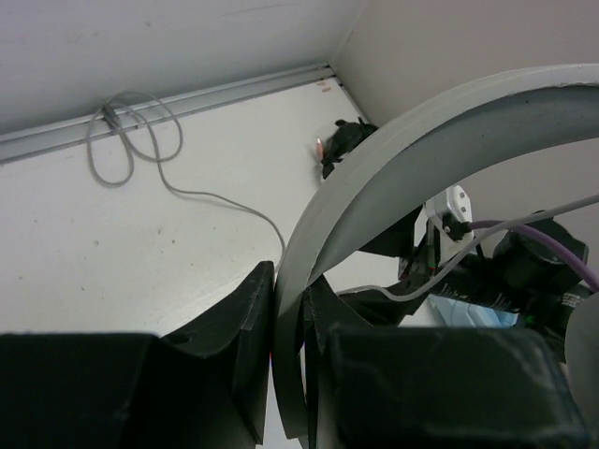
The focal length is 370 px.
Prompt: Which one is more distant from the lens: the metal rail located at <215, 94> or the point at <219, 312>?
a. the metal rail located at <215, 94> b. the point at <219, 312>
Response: a

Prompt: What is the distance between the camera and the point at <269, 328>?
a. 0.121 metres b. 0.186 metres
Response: a

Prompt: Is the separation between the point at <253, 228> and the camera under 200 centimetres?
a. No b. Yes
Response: b

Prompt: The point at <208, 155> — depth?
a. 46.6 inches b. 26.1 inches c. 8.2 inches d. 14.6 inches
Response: b

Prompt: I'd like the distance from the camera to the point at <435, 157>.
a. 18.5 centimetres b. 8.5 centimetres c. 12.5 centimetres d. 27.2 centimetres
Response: c

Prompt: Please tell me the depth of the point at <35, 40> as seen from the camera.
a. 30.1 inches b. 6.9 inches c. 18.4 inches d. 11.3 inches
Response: c

